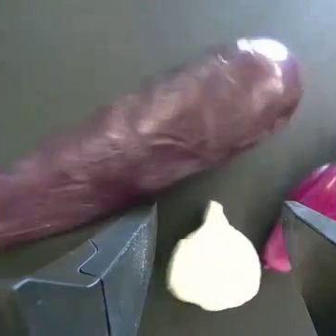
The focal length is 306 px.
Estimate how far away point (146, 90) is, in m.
0.107
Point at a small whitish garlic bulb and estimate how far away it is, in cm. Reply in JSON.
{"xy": [214, 266], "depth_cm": 11.3}
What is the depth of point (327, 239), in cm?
7.6
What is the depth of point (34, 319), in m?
0.039
